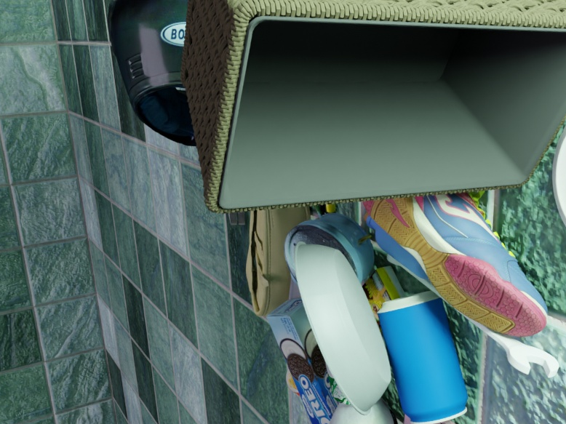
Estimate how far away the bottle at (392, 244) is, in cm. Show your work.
Opposite edges: (365, 224), (427, 276)
Physical size ≈ 9.9 cm
Size in the image = √((427 - 365)² + (276 - 224)²) = 81 px
Focal length ≈ 670 px
Depth = focal length × physical size / size in the image = 670 × 9.9 / 81 = 81.9 cm
